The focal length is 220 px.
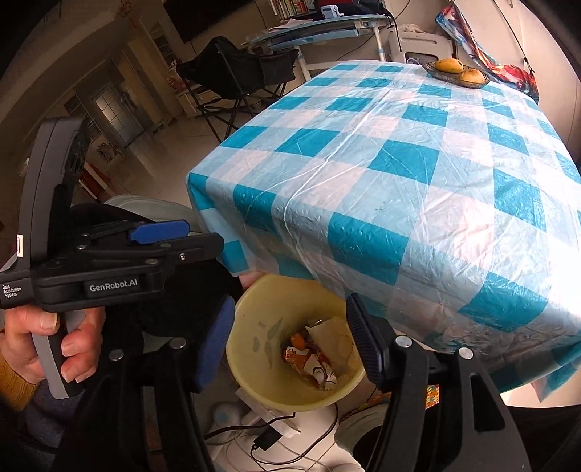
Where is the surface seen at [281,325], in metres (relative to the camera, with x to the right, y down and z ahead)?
(-0.020, 0.170, 0.446)

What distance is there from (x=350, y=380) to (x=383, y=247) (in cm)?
18.9

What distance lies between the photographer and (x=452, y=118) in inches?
7.14

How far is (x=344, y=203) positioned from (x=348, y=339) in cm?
32.4

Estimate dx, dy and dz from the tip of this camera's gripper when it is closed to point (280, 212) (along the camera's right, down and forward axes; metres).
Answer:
(-0.009, -0.061, 0.046)

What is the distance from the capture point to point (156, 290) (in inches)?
3.66

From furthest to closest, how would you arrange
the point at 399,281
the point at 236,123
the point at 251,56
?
the point at 236,123 → the point at 251,56 → the point at 399,281

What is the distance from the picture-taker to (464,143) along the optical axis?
0.152 metres

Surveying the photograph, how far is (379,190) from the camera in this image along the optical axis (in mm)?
150

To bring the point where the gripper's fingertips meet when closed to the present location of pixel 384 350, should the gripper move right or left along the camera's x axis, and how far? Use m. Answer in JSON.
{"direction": "right", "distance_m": 0.033}

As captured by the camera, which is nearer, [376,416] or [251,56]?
[376,416]

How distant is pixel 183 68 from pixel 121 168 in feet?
10.066

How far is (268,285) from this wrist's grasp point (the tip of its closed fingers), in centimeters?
23.2

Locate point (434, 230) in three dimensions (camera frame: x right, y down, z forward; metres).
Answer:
(0.088, -0.009, 0.117)

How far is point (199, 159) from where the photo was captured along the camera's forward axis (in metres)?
1.404

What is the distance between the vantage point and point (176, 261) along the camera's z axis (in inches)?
4.83

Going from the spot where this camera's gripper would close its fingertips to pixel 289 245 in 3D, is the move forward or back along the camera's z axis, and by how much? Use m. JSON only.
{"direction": "forward", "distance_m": 0.081}

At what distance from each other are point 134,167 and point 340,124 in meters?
3.232

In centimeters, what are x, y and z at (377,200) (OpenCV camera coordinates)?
(5.9, -3.0, 14.5)

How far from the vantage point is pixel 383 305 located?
7.48 inches

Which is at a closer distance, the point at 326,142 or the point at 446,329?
the point at 446,329

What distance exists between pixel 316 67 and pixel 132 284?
5.354 ft

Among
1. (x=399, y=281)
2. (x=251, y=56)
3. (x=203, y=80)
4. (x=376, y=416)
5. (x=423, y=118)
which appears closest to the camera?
(x=399, y=281)

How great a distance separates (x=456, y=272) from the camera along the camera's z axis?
10.1 cm

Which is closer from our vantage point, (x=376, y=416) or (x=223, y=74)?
(x=376, y=416)

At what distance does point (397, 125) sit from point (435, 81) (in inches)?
8.60

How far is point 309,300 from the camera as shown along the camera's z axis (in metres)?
0.436
